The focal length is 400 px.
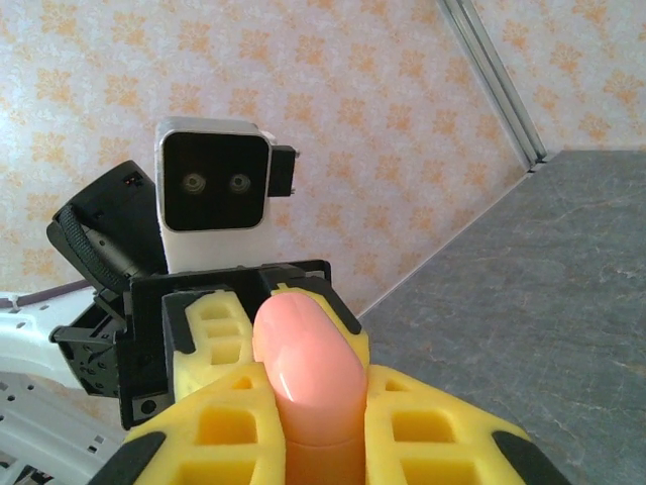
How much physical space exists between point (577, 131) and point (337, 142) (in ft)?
1.368

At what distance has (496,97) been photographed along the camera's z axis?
751 millimetres

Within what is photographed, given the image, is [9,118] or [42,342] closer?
[42,342]

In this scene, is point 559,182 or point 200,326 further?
point 559,182

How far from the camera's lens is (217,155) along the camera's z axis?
0.497 feet

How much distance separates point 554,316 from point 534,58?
451 millimetres

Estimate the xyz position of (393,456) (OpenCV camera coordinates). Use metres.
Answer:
(0.010, 0.032, 0.057)

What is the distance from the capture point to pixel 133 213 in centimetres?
22.5

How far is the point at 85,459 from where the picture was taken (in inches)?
15.15

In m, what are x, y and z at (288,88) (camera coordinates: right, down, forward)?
(-0.066, -0.257, 0.672)

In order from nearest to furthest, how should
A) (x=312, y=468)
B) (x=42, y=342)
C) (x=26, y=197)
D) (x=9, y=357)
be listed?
(x=312, y=468) → (x=42, y=342) → (x=9, y=357) → (x=26, y=197)

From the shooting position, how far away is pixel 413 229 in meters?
0.785

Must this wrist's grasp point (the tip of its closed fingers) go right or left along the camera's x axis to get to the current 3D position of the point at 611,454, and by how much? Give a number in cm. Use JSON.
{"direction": "right", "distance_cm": 22.4}

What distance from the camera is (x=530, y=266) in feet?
1.740

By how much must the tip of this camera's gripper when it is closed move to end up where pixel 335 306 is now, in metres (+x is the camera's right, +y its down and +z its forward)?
(0.003, -0.009, 0.058)

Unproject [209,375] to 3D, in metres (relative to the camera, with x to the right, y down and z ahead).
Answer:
(-0.032, 0.037, 0.108)

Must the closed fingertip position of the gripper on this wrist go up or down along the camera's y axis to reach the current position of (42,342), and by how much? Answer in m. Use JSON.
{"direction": "down", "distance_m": 0.040}

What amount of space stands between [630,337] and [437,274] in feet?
1.001

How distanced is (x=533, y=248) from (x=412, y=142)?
0.302 meters

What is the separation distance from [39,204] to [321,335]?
27.85 inches

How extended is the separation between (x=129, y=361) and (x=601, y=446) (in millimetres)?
360

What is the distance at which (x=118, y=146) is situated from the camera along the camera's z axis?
62.9cm

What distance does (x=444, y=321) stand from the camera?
55.1cm

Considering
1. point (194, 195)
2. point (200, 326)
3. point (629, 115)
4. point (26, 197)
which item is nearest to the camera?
point (200, 326)

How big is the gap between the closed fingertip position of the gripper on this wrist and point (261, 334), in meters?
0.020

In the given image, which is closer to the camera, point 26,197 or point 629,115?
point 629,115

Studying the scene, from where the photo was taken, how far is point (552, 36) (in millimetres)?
596
